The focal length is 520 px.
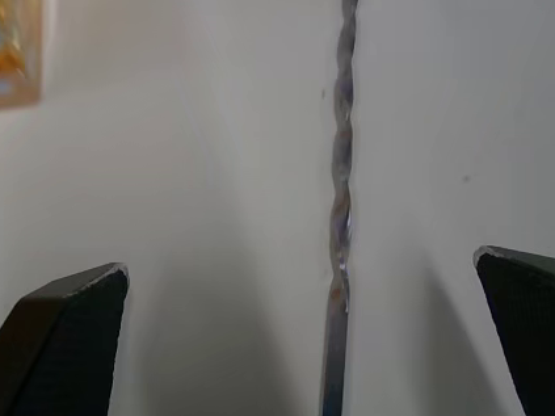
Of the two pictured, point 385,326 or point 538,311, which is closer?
point 538,311

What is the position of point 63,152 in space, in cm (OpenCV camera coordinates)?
(-5.7, -1.5, 13.7)

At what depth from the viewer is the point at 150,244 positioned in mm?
125

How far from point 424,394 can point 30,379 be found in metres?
0.08

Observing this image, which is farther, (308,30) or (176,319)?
(308,30)

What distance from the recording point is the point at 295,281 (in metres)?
0.12

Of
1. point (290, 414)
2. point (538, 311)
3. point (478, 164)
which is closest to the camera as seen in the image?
point (538, 311)

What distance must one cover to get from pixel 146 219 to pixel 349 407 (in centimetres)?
6.5

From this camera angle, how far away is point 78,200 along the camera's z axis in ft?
0.43

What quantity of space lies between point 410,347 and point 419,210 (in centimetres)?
3.6

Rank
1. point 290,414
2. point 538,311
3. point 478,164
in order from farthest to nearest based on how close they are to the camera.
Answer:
1. point 478,164
2. point 290,414
3. point 538,311

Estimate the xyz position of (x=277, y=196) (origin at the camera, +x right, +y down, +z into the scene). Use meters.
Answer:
(0.000, -0.003, 0.135)

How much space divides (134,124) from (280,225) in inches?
1.98

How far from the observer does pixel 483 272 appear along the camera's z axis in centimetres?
9.9

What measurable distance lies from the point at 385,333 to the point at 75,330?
72mm

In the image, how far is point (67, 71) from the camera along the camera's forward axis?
0.492 ft

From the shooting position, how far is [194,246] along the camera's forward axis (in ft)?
0.41

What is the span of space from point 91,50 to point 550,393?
0.14 m

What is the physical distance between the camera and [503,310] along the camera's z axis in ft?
0.30

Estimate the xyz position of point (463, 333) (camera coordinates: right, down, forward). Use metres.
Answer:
(0.043, 0.029, 0.120)

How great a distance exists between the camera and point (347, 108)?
0.15 meters

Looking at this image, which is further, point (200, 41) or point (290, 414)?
point (200, 41)

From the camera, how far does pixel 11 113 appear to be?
0.14 meters
